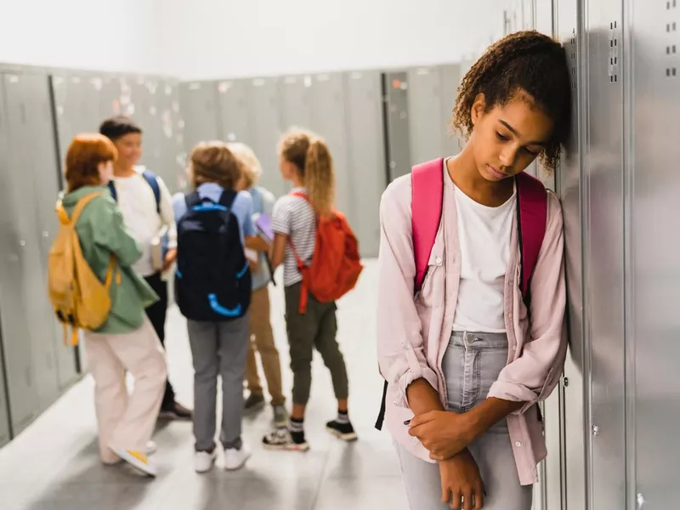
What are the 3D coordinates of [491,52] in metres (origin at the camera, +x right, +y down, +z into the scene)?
(0.32, -0.42, 1.69)

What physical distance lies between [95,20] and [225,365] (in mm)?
4115

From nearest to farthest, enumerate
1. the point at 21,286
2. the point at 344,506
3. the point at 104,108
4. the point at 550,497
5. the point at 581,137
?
the point at 581,137, the point at 550,497, the point at 344,506, the point at 21,286, the point at 104,108

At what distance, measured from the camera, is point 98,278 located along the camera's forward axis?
11.8 feet

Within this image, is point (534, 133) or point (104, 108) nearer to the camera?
point (534, 133)

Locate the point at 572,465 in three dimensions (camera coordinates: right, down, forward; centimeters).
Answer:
(56, 51, 196)

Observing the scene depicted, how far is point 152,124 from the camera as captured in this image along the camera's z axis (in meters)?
7.12

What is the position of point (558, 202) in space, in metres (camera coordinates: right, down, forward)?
(0.47, -0.11, 1.76)

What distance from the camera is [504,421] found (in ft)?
5.68

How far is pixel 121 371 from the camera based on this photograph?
3.80 m

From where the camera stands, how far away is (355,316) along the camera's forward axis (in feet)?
21.2

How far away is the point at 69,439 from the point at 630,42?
148 inches

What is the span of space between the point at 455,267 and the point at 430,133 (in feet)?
21.6

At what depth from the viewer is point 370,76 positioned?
802 cm

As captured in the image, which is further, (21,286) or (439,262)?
(21,286)

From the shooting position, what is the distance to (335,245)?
3736mm

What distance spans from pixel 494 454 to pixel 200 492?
7.03ft

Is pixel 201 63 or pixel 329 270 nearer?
pixel 329 270

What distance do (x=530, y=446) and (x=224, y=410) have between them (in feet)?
7.33

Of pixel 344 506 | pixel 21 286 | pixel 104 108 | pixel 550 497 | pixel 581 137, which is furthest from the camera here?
pixel 104 108

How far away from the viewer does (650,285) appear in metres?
1.09

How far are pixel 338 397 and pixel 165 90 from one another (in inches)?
177

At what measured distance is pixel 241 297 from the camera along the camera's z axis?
354cm
